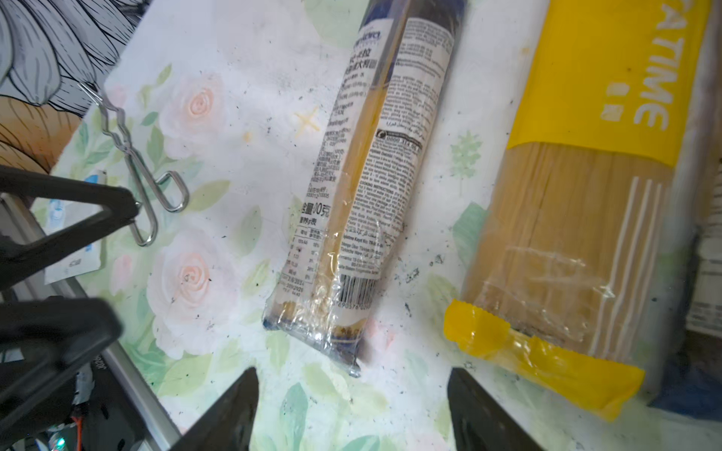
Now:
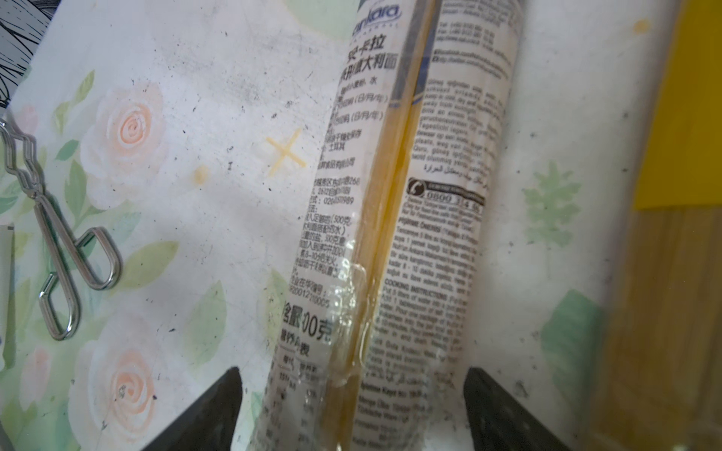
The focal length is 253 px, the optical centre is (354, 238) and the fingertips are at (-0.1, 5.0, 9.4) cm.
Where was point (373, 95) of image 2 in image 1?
[361, 83]
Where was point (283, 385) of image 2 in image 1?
[299, 245]
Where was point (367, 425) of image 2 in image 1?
[345, 257]
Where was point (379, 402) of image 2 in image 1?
[353, 245]
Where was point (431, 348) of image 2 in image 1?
[383, 219]
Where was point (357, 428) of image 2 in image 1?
[340, 259]
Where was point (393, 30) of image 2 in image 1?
[376, 46]
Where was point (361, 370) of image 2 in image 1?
[344, 228]
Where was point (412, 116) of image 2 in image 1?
[382, 95]
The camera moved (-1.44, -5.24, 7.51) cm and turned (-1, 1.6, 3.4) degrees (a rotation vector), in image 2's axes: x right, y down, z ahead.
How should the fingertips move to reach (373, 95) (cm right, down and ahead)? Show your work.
Same point in image 1: (361, 83)
Lens distortion: small
Corrected for the turn = (361, 83) rotated by (1, -1.6, -3.4) degrees = (345, 77)
Shift in x = 345 - 373 = -28 px
Pixels from centre = 345 - 354 = -9 px
Depth = (focal length × move right - pixels from centre × move ahead) / shift = (253 × (-1.44) - (-9) × 7.51) / (-28) = (-364.32 - (-67.59)) / (-28) = -296.73 / (-28) = 10.6 cm
Right of the camera ≈ 0.8 cm
Down from the camera ≈ -5.6 cm
Offset = (right, down, depth) - fingertips = (0.8, -5.6, 10.6) - (-0.1, 5.0, 9.4) = (0.9, -10.6, 1.2) cm
Is that point where the fingertips would close? no
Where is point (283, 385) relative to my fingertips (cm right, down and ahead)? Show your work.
Same point in image 1: (299, 245)
Lens distortion: small
Corrected for the turn = (299, 245) rotated by (1, -1.6, -3.4) degrees = (292, 244)
Shift in y = 244 - 385 = -141 px
Pixels from centre = 244 - 238 = 6 px
Depth = (focal length × move down - pixels from centre × move ahead) / shift = (253 × (-5.24) - 6 × 7.51) / (-141) = (-1325.72 - 45.06) / (-141) = -1370.78 / (-141) = 9.7 cm
Right of the camera ≈ -2.7 cm
Down from the camera ≈ 5.3 cm
Offset = (right, down, depth) - fingertips = (-2.7, 5.3, 9.7) - (-0.1, 5.0, 9.4) = (-2.6, 0.3, 0.3) cm
Is that point where the fingertips would close? maybe
